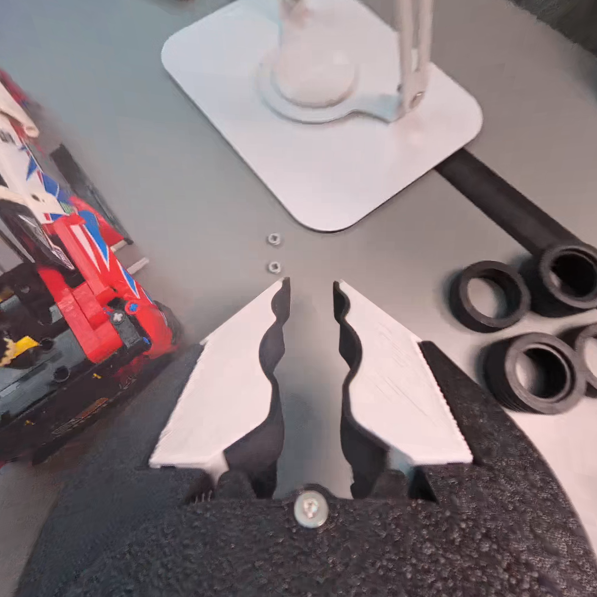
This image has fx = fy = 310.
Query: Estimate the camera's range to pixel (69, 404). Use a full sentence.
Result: From the lens, pixel (69, 404) is about 14.1 cm away.
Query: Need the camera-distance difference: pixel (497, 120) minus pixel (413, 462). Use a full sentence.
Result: Compared with pixel (413, 462), pixel (497, 120) is farther from the lens by 16.9 cm.
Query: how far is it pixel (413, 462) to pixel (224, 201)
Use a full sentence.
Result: The 3D distance between pixel (413, 462) and pixel (224, 201) comes to 20.3 cm.
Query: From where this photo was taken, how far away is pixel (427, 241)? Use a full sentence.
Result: From the viewpoint of this photo, pixel (427, 241) is 20.2 cm away.
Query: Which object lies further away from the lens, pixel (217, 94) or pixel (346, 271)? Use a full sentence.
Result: Of pixel (217, 94) and pixel (346, 271), the more distant from the viewpoint is pixel (217, 94).
